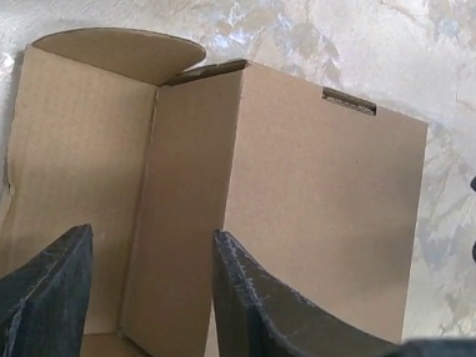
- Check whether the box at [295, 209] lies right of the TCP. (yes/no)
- Yes.
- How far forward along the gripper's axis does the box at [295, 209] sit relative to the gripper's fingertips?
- 19 millimeters.
